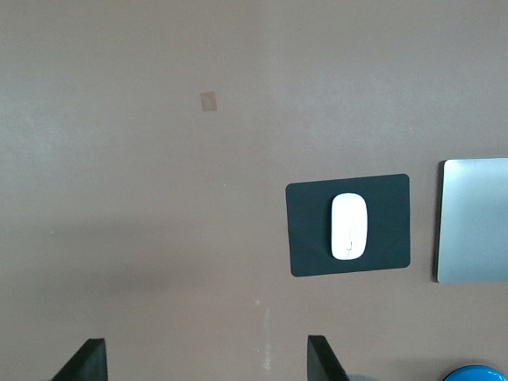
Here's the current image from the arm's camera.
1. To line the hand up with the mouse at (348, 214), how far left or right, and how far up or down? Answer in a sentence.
Pointing the fingers straight at the mouse at (348, 214) calls for a shift of 204 mm to the right and 27 mm up.
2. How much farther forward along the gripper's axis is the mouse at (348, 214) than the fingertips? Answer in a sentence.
Moving straight along its axis, the tool tip reaches the level of the mouse at (348, 214) after 397 mm.
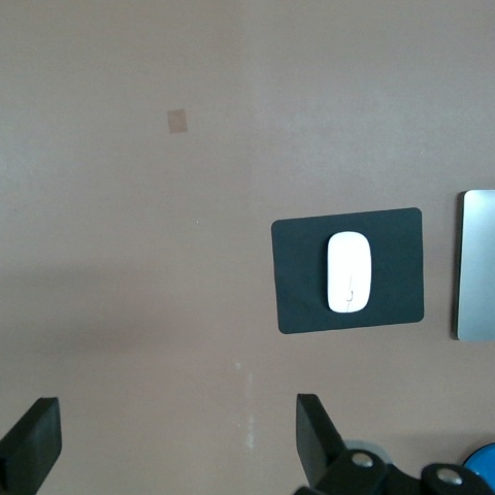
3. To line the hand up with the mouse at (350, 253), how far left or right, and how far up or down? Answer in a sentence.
Pointing the fingers straight at the mouse at (350, 253) calls for a shift of 204 mm to the right and 28 mm up.
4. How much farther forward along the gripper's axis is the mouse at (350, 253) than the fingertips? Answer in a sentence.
Moving straight along its axis, the tool tip reaches the level of the mouse at (350, 253) after 376 mm.
